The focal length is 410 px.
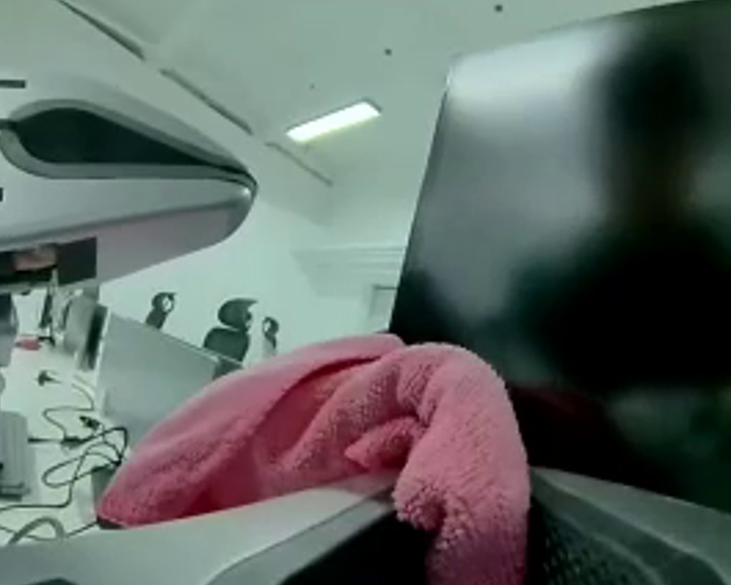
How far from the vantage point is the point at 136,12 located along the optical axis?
128.76 inches

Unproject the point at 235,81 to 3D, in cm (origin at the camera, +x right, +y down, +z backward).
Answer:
(-137.2, -207.0, -397.5)

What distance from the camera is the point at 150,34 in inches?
138.85

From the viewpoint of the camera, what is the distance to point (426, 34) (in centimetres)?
271.0

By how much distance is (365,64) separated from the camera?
3252 mm

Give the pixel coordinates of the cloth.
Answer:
(415, 442)

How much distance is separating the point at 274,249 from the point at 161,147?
16.766ft

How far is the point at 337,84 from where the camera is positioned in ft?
11.848

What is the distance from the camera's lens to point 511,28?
239.0 centimetres

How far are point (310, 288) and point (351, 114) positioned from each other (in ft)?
8.655

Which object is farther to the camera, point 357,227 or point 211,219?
point 357,227

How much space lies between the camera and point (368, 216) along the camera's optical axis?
479.1cm

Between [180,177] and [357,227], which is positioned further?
[357,227]

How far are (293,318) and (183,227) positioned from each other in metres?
5.170

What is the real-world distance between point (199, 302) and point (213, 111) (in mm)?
2100

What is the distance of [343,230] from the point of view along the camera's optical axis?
5.096m

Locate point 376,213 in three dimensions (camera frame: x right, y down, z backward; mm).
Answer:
(109, -883, -4692)

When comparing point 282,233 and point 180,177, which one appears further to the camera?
point 282,233
